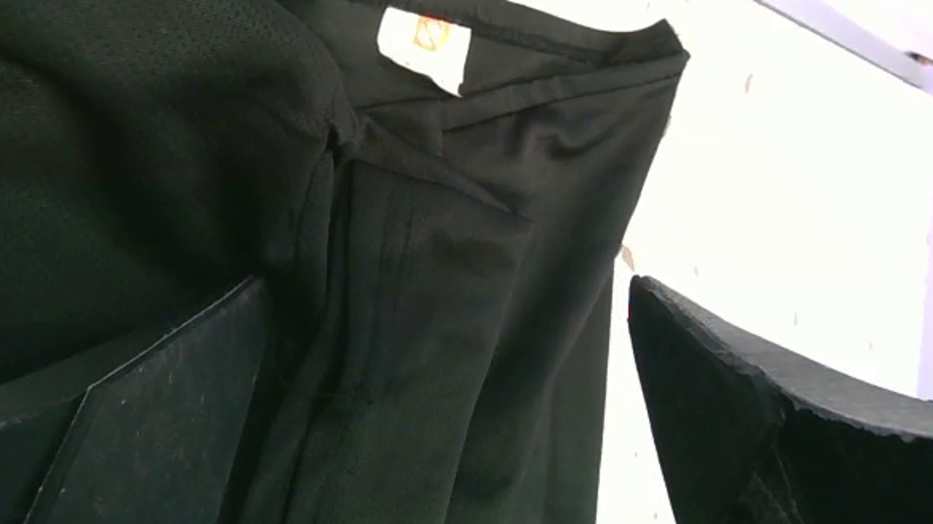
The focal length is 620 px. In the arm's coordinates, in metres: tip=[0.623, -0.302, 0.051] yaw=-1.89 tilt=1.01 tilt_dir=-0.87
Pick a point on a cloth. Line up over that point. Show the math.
Cloth: pixel (190, 125)
Where the gripper would land: (393, 276)
Error right in the image ≈ -0.051 m
Error up in the image ≈ 0.038 m
Image right, in the arm's axes = (cos(yaw), sin(yaw)) = (cos(-1.89), sin(-1.89)) = (-0.314, -0.949)
Image up, in the arm's axes = (-sin(yaw), cos(yaw)) = (0.949, -0.314)
Move = error right * image right + error up * image up = -0.051 * (-0.314, -0.949) + 0.038 * (0.949, -0.314) = (0.052, 0.036) m
Goal = tip + move = (0.623, -0.302) + (0.052, 0.036) = (0.675, -0.266) m
Distance to move = sqrt(0.052^2 + 0.036^2) = 0.063 m
Lined up to begin with (within 0.02 m)? 0.063 >= 0.02, so no
